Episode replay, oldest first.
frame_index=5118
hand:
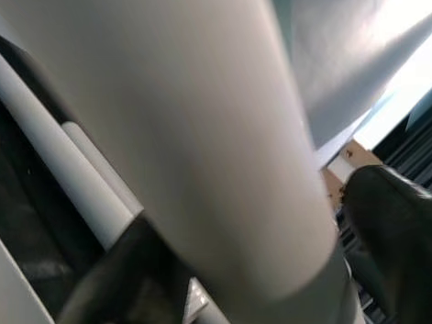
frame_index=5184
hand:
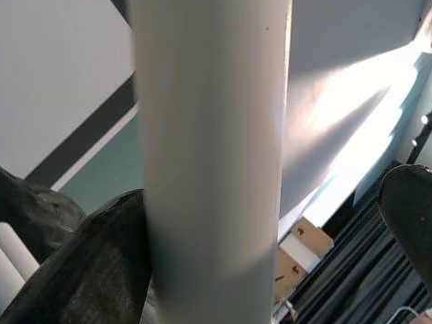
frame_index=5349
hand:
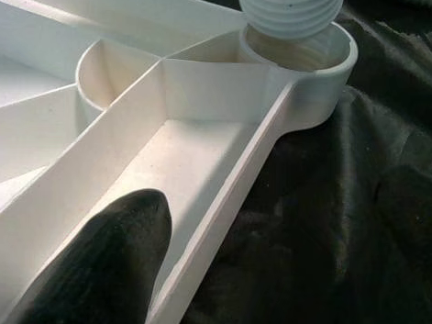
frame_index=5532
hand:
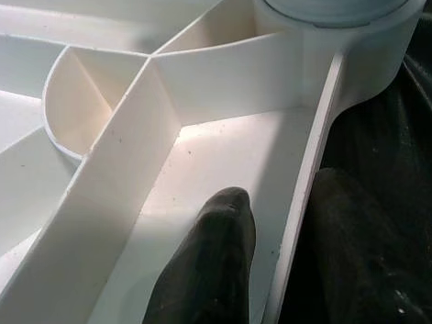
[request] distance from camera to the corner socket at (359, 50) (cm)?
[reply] 10.9 centimeters.
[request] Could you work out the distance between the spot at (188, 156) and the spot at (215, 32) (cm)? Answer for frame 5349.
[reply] 5.8 centimeters.
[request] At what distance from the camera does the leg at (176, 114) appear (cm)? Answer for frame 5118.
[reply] 5.3 centimeters.
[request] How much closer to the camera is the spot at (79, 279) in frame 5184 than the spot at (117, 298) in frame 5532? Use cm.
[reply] 5.5 centimeters.
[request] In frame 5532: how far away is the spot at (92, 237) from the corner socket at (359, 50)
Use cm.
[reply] 9.6 centimeters.
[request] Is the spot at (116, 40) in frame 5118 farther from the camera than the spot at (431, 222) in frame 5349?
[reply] No.
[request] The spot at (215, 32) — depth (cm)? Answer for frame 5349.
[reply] 17.0 centimeters.
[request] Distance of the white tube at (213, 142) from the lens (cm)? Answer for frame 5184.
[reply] 7.4 centimeters.
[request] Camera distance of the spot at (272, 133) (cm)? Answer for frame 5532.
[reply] 13.9 centimeters.
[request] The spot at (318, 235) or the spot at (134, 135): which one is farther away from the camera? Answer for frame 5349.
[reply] The spot at (134, 135).
